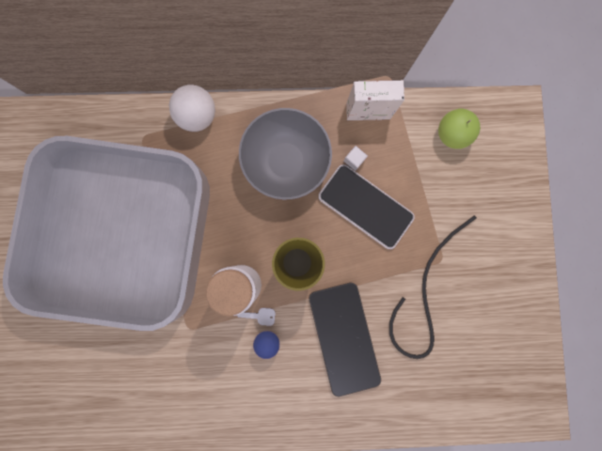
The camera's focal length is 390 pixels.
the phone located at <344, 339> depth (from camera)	23.3 inches.
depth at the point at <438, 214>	24.4 inches.
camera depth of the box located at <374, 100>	21.6 inches.
